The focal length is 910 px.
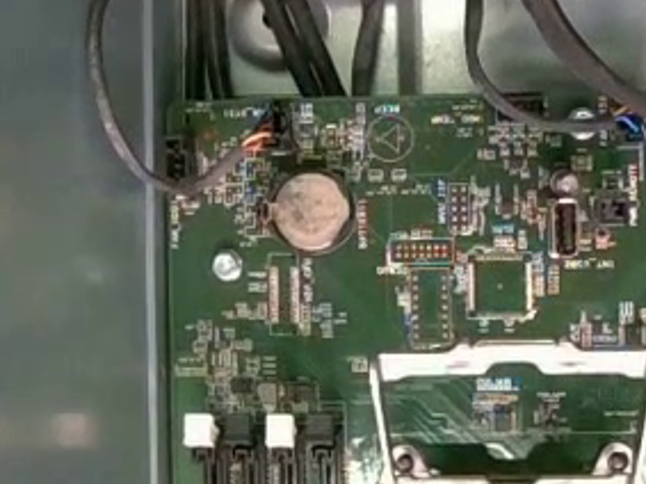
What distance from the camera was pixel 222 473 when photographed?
0.243 m

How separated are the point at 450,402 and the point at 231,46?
0.384 ft

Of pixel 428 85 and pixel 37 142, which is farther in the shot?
pixel 428 85

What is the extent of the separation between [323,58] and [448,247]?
6.4 cm

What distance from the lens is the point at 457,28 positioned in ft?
0.811

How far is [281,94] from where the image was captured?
10.26 inches

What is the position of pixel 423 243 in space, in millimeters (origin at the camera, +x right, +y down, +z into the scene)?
(27, 0, 237)

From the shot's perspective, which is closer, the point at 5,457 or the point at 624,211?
the point at 5,457

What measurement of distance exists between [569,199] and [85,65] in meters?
0.117

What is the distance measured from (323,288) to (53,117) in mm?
83

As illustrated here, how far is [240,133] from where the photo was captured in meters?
0.245

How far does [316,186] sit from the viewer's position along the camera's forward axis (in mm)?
236

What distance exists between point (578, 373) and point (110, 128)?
0.426 feet

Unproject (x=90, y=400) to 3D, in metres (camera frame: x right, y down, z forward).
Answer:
(-0.051, 0.035, 0.211)

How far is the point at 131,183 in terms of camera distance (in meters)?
0.234

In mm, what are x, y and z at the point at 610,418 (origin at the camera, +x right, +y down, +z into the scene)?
(75, 46, 230)

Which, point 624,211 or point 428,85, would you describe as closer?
point 624,211

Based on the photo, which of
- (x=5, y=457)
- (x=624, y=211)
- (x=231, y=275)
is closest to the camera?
(x=5, y=457)

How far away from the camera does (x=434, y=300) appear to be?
23.7 cm

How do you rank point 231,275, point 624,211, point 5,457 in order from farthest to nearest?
1. point 231,275
2. point 624,211
3. point 5,457

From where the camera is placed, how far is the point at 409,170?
23.7 cm

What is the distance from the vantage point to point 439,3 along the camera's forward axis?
248 mm

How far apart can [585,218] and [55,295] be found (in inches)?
5.03
